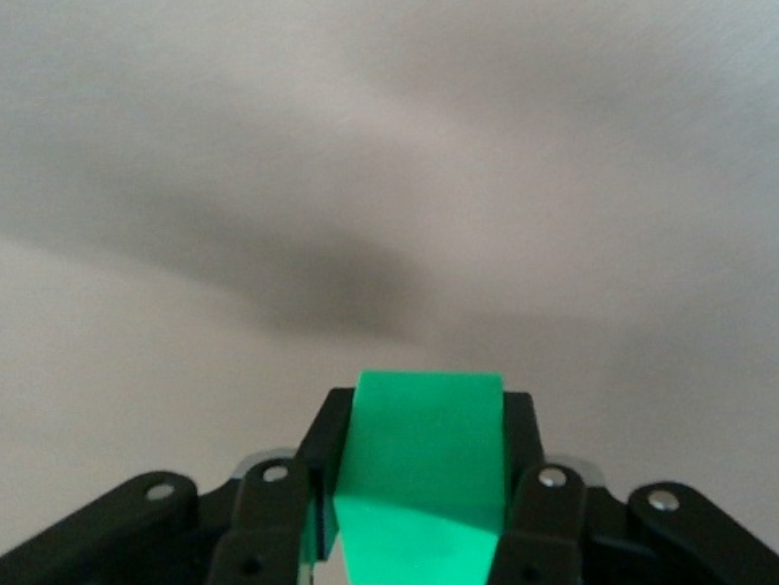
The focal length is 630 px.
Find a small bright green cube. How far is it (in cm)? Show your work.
Location: (421, 483)
Endpoints: (338, 478), (503, 482)
Span in pixels = √((503 - 338)² + (482 - 478)²) = 165 px
Actual span ≈ 3.3 cm
Depth = focal length · actual span / span in pixels = 630 · 3.3 / 165 = 12.6 cm
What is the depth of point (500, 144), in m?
0.183
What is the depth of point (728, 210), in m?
0.188
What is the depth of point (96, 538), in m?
0.096
